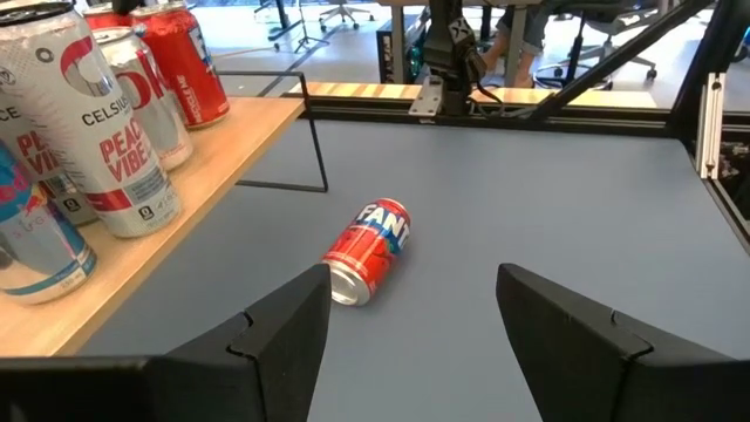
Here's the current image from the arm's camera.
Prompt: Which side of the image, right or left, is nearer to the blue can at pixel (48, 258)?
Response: left

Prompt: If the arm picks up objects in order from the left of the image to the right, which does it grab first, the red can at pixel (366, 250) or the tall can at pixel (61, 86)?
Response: the tall can

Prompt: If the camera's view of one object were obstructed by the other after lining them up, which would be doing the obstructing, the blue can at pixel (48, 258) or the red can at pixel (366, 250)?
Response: the blue can

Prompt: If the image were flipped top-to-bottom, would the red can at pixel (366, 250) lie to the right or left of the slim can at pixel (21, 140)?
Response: right

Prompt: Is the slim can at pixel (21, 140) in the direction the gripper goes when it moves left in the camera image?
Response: yes

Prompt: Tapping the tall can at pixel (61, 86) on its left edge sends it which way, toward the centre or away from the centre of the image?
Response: toward the centre

